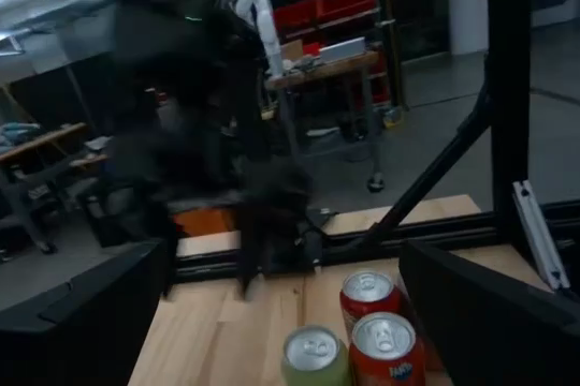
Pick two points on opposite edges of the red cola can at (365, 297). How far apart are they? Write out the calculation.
True span: about 6.1 cm
Edges: (341, 310), (393, 284)
Apparent span = sqrt((393 - 341)^2 + (310 - 284)^2) = 58 px
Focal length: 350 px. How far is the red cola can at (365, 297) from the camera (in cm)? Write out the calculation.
Distance from the camera = focal length * true span / apparent span = 350 * 6.1 / 58 = 36.8 cm
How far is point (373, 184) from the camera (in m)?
2.50
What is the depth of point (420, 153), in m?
2.87
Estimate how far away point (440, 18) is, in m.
4.86
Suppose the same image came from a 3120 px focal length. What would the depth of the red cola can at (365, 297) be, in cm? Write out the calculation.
Distance from the camera = focal length * true span / apparent span = 3120 * 6.1 / 58 = 328.1 cm
